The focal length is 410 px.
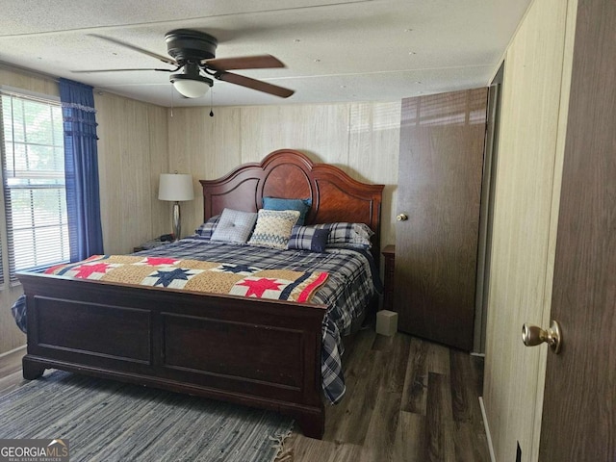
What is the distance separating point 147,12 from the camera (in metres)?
2.10

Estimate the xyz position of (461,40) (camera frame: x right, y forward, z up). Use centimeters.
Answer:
(93, 246, 115)

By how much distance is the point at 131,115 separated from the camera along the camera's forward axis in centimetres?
442

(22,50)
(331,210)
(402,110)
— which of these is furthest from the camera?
(331,210)

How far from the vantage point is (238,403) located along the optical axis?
7.80 ft

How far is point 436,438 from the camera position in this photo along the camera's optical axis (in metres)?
2.22

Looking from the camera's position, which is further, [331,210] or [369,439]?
[331,210]

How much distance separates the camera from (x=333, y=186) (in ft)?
14.3

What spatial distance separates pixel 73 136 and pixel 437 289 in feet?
11.4

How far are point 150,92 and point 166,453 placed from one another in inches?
132

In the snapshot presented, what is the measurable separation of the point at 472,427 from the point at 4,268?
3538 millimetres

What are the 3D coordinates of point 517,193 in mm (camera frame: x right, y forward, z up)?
(943, 1835, 167)

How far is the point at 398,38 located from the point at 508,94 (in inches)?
28.1

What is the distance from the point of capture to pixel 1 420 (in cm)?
230

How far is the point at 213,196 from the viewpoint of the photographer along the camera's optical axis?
4871 millimetres

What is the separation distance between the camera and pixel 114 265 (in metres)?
2.81

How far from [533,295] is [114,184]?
4020mm

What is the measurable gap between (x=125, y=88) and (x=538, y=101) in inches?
142

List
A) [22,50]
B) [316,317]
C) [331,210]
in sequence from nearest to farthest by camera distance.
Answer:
[316,317]
[22,50]
[331,210]

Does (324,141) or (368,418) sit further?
(324,141)

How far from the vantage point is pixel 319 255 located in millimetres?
3672

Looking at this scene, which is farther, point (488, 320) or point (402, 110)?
point (402, 110)

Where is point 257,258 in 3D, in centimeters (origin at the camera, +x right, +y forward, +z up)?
(-44, 351, -24)
